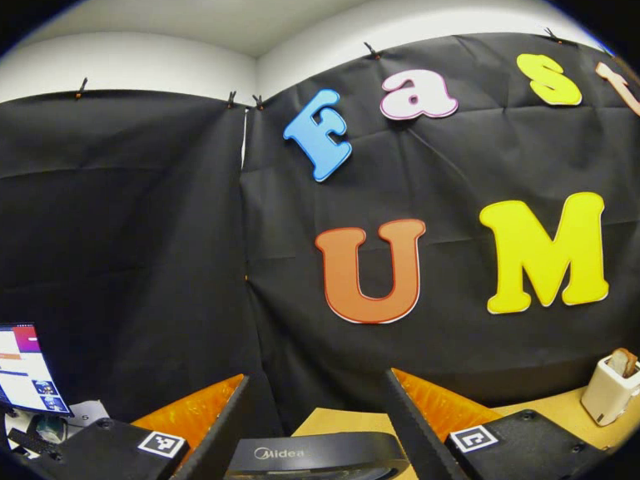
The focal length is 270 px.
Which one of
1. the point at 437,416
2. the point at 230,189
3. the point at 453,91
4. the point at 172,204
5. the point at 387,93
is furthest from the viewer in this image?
the point at 230,189

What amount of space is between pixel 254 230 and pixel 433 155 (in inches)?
23.94

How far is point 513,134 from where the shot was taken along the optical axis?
0.447 meters

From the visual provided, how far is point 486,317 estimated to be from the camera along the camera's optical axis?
0.496 m

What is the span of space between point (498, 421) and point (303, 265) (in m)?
0.731

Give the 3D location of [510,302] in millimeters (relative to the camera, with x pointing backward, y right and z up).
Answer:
(-465, 429, -146)

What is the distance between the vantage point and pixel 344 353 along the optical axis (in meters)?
0.658

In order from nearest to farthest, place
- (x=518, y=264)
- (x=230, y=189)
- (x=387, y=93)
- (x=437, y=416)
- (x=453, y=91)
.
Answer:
(x=437, y=416)
(x=518, y=264)
(x=453, y=91)
(x=387, y=93)
(x=230, y=189)

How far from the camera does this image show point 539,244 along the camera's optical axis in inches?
16.64

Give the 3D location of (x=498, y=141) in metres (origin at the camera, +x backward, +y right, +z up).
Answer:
(-0.472, 0.411, 0.274)

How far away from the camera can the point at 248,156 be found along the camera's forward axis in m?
0.915

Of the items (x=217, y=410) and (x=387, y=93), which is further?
(x=387, y=93)

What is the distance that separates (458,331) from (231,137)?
102.6 centimetres

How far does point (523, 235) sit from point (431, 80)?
0.520m

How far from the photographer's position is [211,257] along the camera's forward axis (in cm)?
80.3

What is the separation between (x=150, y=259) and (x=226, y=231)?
27.8 cm

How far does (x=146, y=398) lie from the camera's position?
574 millimetres

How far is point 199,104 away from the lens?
788mm

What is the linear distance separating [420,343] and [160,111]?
112.2 centimetres

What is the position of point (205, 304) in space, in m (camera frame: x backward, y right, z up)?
(-0.762, -0.367, -0.225)

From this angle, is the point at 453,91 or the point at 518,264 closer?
the point at 518,264

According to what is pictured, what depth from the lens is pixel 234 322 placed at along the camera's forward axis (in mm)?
799
